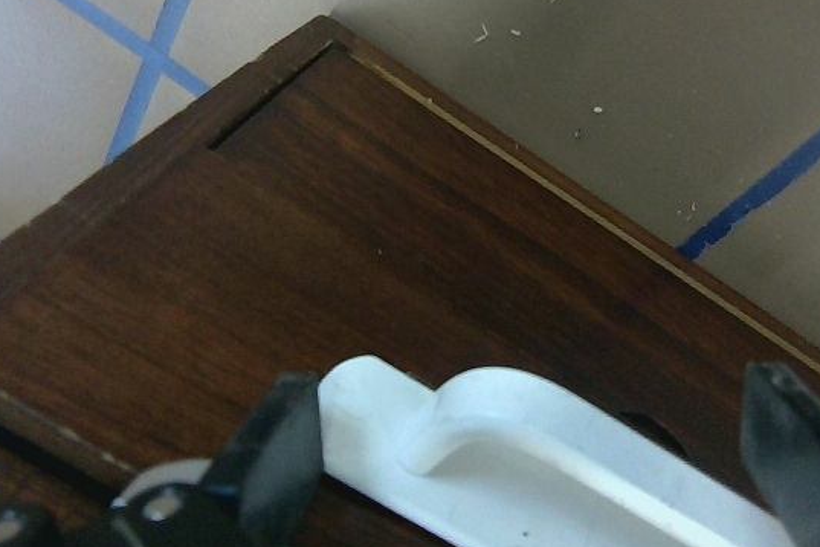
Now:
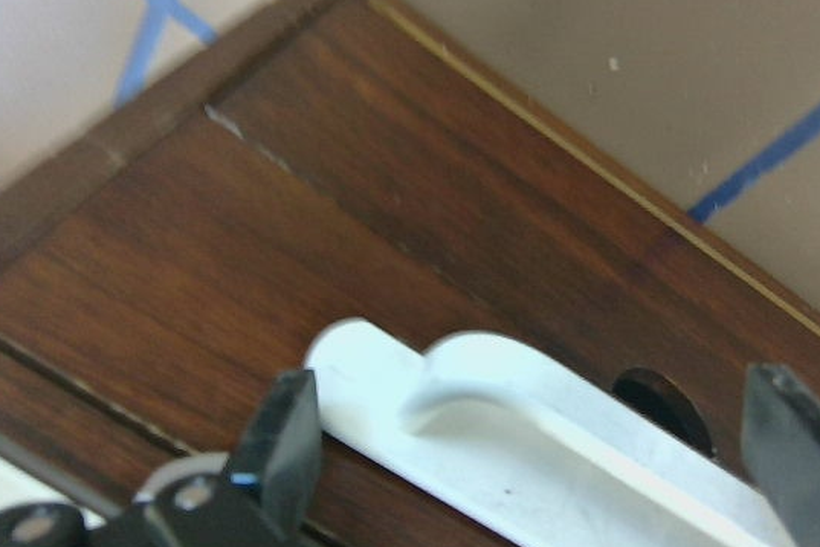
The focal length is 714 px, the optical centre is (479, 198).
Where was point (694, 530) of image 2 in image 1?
out of view
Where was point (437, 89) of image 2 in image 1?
[425, 144]
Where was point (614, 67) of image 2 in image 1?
[599, 114]
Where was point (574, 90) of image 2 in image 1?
[561, 137]
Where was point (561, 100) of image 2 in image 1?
[548, 146]
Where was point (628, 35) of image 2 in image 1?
[611, 83]
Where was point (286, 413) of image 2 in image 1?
on the gripper
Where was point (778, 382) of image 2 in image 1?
on the gripper
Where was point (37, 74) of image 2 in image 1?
[37, 132]
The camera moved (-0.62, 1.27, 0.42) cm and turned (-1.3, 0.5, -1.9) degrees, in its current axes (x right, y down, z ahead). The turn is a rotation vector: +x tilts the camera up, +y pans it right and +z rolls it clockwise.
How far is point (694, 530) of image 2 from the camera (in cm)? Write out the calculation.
Match in image 1: out of view, so can't triangulate
Depth by eye ≈ 15.4 cm
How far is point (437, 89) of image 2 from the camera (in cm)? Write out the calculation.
Match in image 1: (425, 144)
Lens distortion: small
Corrected for the turn = (425, 144) rotated by (1.3, -0.5, 1.9) degrees = (421, 126)
Parallax in y = 126 − 89 = 37 px
Pixels from centre = 126 − 198 = -72 px
Depth = (focal length × move down − pixels from centre × move ahead) / parallax = (714 × 1.27 − (-72) × 0.42) / 37 = (906.78 − (-30.24)) / 37 = 937.02 / 37 = 25.3 cm
